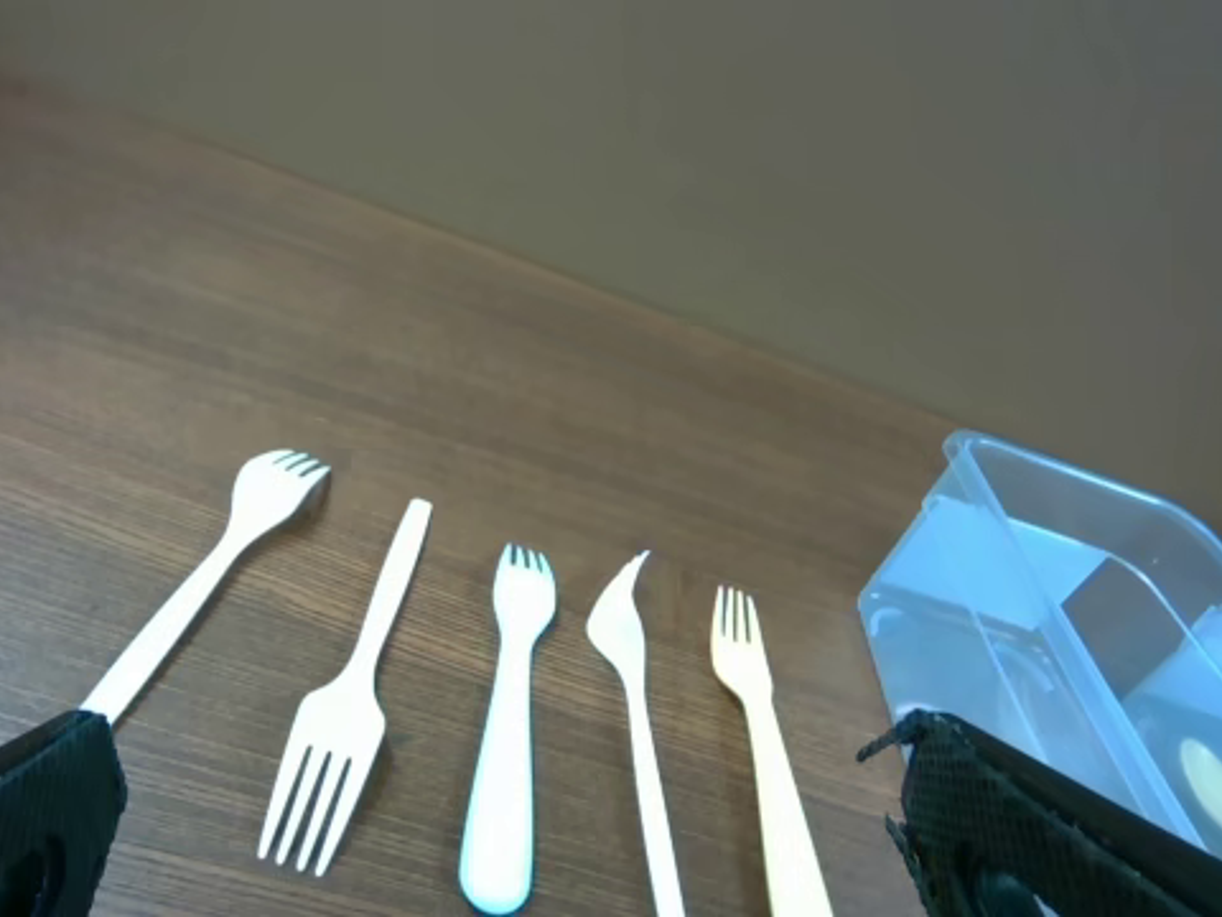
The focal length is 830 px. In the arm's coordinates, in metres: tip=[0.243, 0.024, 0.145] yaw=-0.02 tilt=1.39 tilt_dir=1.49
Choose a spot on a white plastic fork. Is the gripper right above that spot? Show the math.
White plastic fork: pixel (278, 475)
Where the gripper would land: below the picture
Offset right in the picture: about -0.054 m
Offset up in the picture: about 0.207 m
Picture right, in the arm's axes = (cos(yaw), sin(yaw)) = (cos(-0.02), sin(-0.02)) = (1.000, -0.020)
Picture up, in the arm's axes = (-sin(yaw), cos(yaw)) = (0.020, 1.000)
Move = offset right * picture right + offset up * picture up = -0.054 * (1.000, -0.020) + 0.207 * (0.020, 1.000) = (-0.050, 0.208) m
New position = tip + move = (0.243, 0.024) + (-0.050, 0.208) = (0.193, 0.232) m
Distance to move = sqrt((-0.050)^2 + 0.208^2) = 0.214 m
Lined up (within 0.02 m)? 0.214 >= 0.02, so no
